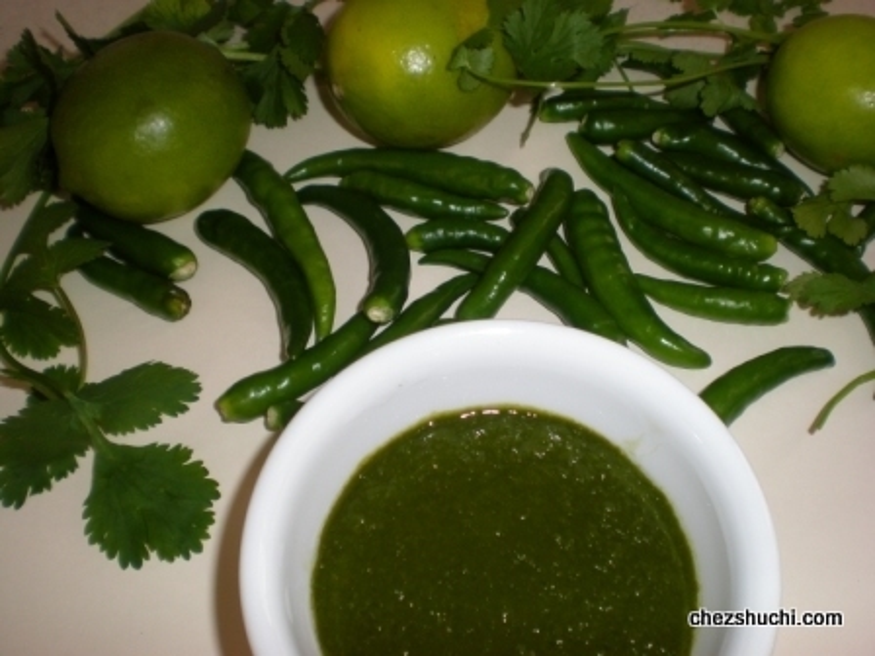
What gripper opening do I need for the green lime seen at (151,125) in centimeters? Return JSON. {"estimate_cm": 4.8}
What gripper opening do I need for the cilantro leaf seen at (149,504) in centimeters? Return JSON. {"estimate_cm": 3.3}
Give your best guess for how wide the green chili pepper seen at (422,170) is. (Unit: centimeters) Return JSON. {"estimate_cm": 0.9}
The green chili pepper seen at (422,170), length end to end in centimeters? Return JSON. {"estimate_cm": 6.7}
